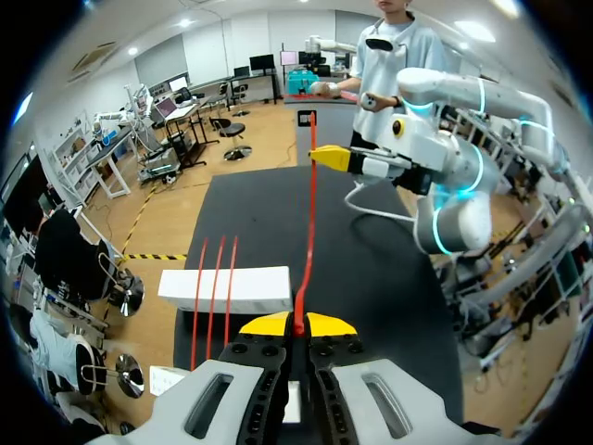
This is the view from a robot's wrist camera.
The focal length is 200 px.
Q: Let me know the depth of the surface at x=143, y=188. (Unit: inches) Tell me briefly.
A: Measured from the camera, the surface at x=143, y=188 is 80.5 in away.
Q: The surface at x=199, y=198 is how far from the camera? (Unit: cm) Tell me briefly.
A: Looking through the camera, the surface at x=199, y=198 is about 182.7 cm away.
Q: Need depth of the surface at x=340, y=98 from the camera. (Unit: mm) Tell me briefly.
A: Measured from the camera, the surface at x=340, y=98 is 1407 mm away.
